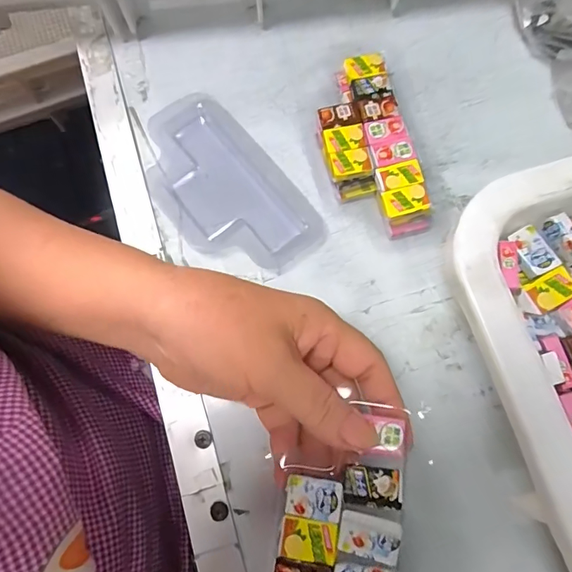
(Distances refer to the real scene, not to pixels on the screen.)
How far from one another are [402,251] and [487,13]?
0.205 metres

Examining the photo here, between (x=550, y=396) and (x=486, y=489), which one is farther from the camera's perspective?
(x=486, y=489)

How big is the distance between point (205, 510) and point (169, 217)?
0.179 metres

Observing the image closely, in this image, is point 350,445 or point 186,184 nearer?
point 350,445

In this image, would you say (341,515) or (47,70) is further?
(47,70)

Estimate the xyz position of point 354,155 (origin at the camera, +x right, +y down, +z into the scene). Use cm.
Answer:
(4.2, -8.1, 27.9)

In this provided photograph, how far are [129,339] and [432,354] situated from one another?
0.174 metres

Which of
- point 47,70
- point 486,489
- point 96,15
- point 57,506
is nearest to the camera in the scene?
point 57,506

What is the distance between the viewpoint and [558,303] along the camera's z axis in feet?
0.742

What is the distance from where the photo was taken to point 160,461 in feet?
0.968

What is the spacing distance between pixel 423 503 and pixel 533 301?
0.127 metres

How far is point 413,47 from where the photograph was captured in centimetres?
33.2

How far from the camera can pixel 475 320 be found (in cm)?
21.2

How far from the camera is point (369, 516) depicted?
0.197m

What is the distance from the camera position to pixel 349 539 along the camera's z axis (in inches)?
7.70

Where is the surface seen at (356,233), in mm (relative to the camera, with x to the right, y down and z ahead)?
(46, -34, 295)

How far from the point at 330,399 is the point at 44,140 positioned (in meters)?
0.643

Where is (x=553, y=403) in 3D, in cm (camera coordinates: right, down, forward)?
(11.5, 5.1, 19.4)

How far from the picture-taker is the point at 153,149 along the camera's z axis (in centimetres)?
30.4

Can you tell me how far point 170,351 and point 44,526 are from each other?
0.268ft

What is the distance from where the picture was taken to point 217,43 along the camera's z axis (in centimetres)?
33.9

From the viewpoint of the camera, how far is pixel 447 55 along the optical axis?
0.331 meters

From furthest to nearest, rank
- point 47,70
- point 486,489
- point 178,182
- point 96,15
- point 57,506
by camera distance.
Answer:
1. point 47,70
2. point 96,15
3. point 178,182
4. point 486,489
5. point 57,506
